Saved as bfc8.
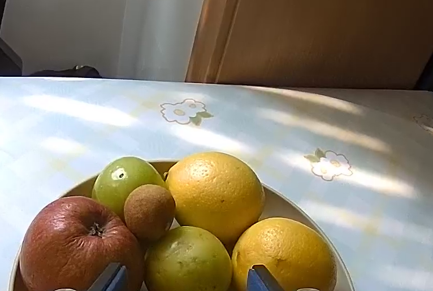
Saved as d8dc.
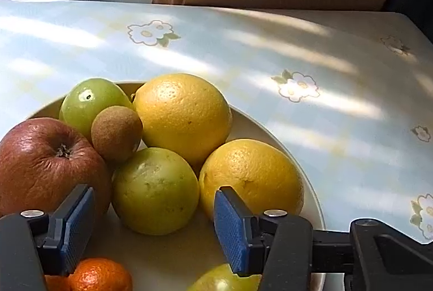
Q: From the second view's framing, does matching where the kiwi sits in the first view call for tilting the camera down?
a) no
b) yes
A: a
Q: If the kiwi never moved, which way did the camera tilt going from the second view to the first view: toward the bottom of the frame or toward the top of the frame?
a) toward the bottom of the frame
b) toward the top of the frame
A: b
